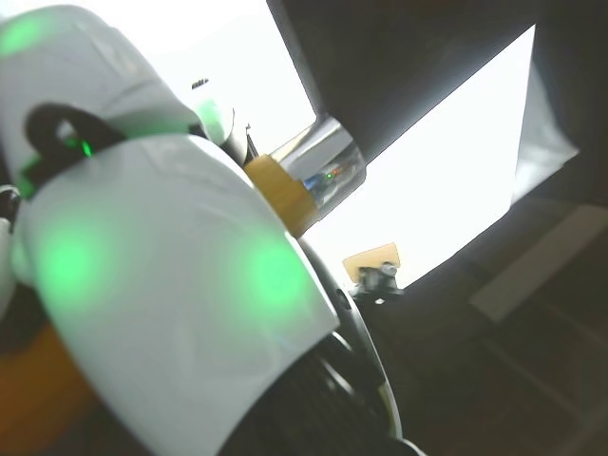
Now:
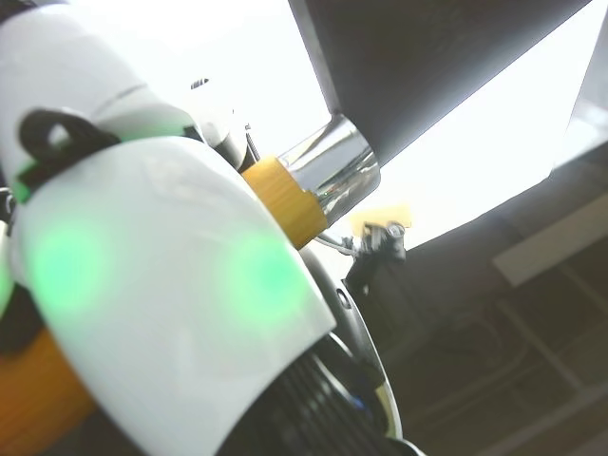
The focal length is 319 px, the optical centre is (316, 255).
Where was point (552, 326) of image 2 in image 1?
[540, 358]
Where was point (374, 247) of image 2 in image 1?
[370, 288]
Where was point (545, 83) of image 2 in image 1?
[490, 130]
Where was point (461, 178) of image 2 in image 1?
[433, 219]
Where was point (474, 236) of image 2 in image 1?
[448, 279]
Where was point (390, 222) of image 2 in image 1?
[382, 263]
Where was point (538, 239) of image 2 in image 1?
[507, 275]
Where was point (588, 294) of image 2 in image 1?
[565, 320]
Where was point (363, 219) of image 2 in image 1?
[357, 265]
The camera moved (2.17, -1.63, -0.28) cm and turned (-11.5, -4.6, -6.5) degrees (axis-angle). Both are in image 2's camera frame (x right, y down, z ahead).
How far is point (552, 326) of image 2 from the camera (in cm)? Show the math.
Match in image 1: (540, 358)
Lens distortion: too large to triangulate
Estimated depth ≈ 170.2 cm
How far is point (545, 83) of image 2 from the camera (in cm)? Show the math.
Match in image 1: (490, 130)
Lens distortion: too large to triangulate
Estimated depth ≈ 41.9 cm
